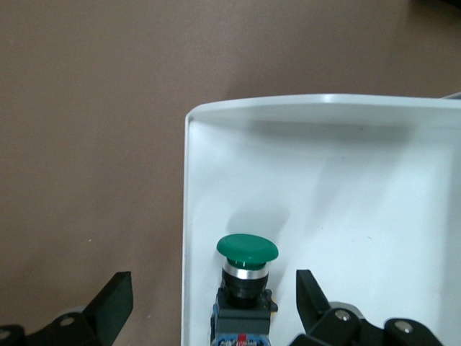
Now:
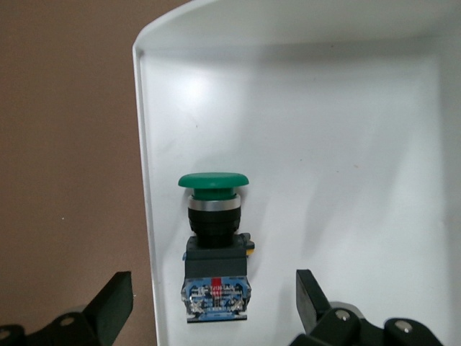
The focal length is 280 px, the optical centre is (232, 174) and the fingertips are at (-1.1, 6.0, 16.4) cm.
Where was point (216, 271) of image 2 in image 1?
[242, 329]
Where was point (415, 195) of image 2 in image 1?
[418, 266]
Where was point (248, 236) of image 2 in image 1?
[269, 293]
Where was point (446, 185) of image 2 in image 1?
[447, 261]
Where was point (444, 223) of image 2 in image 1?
[440, 293]
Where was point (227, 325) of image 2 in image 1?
out of view
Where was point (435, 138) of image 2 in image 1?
[442, 219]
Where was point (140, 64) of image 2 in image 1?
[189, 129]
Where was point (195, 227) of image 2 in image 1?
[228, 288]
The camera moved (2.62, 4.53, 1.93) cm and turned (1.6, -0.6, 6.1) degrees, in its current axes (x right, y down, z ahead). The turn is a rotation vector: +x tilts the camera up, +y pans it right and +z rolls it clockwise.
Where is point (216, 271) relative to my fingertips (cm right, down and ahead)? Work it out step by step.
Same point in image 1: (242, 329)
Lens distortion: small
Without the rotation = (242, 329) rotated by (-1.6, 0.6, -6.1) degrees = (262, 337)
Disparity in y = 337 - 271 = 66 px
Pixels from centre = 337 - 174 = 163 px
Depth = (focal length × move down - pixels from centre × move ahead) / disparity = (280 × 4.53 - 163 × 1.93) / 66 = (1268.4 - 314.59) / 66 = 953.81 / 66 = 14.5 cm
Right of the camera = (x - centre x) × depth / focal length = (216 - 232) × 14.5 / 280 = -0.8 cm
Down from the camera = (y - centre y) × depth / focal length = (271 - 174) × 14.5 / 280 = 5.0 cm
From the fingertips = (right, down, depth) - fingertips = (-0.8, 5.0, 14.5) - (-1.1, 6.0, 16.4) = (0.3, -1.0, -1.9) cm
Between the fingers? maybe
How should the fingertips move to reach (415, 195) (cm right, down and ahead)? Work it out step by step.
Same point in image 1: (418, 266)
Lens distortion: small
Without the rotation = (418, 266) rotated by (-1.6, 0.6, -6.1) degrees = (433, 255)
Disparity in y = 255 - 195 = 60 px
Pixels from centre = 255 - 174 = 81 px
Depth = (focal length × move down - pixels from centre × move ahead) / disparity = (280 × 4.53 - 81 × 1.93) / 60 = (1268.4 - 156.33) / 60 = 1112.07 / 60 = 18.5 cm
Right of the camera ≈ 12.3 cm
Down from the camera ≈ 1.4 cm
From the fingertips = (right, down, depth) - fingertips = (12.3, 1.4, 18.5) - (-1.1, 6.0, 16.4) = (13.4, -4.6, 2.1) cm
Between the fingers? no
